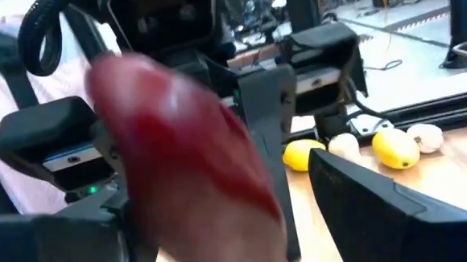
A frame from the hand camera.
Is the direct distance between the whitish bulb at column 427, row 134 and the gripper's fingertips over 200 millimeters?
yes

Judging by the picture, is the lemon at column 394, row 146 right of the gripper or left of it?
right

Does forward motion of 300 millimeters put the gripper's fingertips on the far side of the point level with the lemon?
yes

